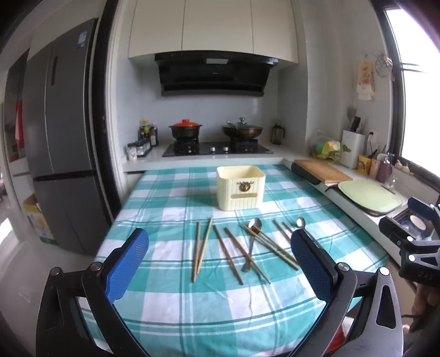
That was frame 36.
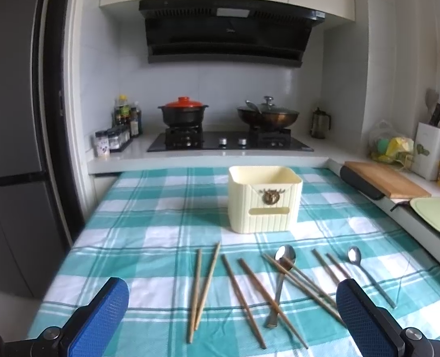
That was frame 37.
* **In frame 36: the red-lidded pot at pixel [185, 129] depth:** 1134 mm
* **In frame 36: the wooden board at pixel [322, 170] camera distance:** 773 mm
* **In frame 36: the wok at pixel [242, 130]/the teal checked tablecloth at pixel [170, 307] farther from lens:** the wok
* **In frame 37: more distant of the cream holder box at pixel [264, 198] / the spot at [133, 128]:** the spot at [133, 128]
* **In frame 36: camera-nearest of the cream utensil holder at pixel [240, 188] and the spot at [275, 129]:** the cream utensil holder at pixel [240, 188]
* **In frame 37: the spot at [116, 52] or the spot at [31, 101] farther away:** the spot at [116, 52]
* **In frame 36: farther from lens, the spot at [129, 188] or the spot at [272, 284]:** the spot at [129, 188]
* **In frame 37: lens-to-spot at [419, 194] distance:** 625 mm
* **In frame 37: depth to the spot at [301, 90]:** 1473 mm
